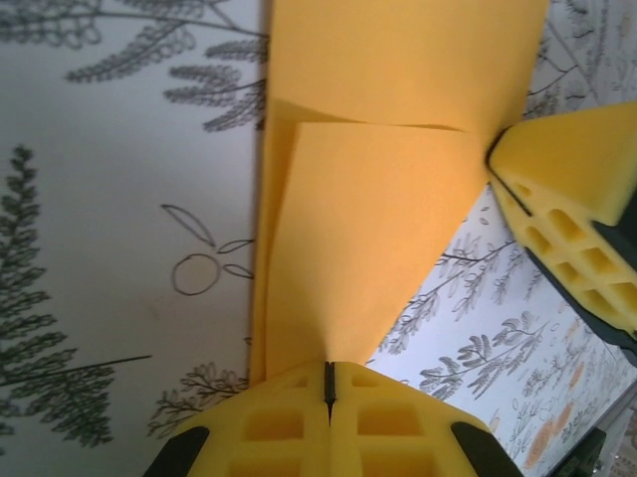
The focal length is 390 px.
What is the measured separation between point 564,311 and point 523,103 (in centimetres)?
14.5

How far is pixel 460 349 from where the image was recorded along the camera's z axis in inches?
5.65

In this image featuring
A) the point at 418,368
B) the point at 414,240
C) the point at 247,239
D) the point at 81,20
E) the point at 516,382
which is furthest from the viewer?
the point at 516,382

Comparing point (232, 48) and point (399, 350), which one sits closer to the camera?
point (232, 48)

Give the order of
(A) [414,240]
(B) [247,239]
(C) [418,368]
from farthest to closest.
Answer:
(C) [418,368] → (A) [414,240] → (B) [247,239]

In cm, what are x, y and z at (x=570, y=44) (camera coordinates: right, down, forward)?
(8.5, -6.7, 13.1)

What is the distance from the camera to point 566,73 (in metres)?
0.136

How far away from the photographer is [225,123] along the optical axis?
64 mm

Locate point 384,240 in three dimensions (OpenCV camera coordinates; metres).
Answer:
(0.015, 0.000, 0.094)

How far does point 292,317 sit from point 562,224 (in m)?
0.077

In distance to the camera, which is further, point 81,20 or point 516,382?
point 516,382

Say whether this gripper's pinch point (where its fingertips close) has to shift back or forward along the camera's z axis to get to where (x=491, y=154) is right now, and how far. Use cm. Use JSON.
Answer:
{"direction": "forward", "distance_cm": 2.2}

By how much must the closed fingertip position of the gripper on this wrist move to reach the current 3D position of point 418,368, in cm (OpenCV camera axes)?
(3.0, 0.8, 3.4)

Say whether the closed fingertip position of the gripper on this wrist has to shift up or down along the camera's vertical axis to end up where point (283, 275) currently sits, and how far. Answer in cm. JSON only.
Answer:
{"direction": "up", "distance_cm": 2.7}

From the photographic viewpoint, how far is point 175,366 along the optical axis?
7.1 cm

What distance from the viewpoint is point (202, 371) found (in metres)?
0.075

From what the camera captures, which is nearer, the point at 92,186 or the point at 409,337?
the point at 92,186

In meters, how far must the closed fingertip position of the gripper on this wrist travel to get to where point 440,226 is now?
0.052

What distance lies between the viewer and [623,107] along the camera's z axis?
9.2 centimetres

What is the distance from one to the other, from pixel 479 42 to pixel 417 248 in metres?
0.055

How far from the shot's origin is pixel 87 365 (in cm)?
6.1

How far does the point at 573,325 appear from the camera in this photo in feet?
0.770

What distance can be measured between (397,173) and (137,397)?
70 mm

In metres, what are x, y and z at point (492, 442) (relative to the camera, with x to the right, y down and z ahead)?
(0.026, 0.031, 0.058)

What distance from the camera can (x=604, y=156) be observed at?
0.090 m

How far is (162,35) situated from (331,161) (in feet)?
0.121

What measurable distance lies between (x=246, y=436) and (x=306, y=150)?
52mm
